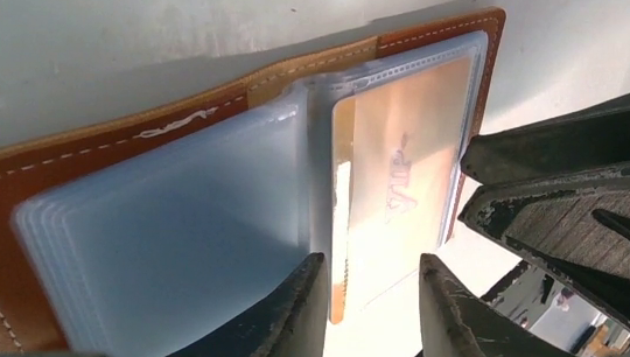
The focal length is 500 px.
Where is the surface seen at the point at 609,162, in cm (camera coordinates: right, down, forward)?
(10.2, -0.6, 16.2)

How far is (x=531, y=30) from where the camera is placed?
0.632 feet

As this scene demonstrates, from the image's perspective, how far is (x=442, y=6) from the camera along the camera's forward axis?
150mm

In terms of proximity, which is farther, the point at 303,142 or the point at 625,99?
the point at 625,99

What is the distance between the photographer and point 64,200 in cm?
9.2

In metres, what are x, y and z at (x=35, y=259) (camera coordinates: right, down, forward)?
(-0.050, 0.015, 0.096)

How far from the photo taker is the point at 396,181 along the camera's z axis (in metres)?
0.162

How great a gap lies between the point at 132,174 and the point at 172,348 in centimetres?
5.0

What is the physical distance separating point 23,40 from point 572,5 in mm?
204

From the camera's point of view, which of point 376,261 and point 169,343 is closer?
point 169,343

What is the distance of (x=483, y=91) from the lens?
179mm

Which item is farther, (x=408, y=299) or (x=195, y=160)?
(x=408, y=299)

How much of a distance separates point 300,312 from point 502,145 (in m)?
0.104

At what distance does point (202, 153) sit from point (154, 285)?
3.2 cm

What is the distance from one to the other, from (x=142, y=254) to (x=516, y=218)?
0.329 feet

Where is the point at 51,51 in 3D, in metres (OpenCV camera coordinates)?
(-0.043, -0.021, 0.090)

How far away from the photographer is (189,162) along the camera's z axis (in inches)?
4.14

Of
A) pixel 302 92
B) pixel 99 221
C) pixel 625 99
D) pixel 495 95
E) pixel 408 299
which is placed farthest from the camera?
pixel 408 299

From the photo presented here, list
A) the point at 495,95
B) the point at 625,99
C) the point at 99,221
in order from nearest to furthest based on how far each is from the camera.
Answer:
1. the point at 99,221
2. the point at 625,99
3. the point at 495,95

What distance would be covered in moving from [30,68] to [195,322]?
0.069 meters

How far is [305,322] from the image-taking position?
0.097 meters

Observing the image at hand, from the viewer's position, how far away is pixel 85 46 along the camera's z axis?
0.092m

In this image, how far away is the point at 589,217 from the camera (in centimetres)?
13.6
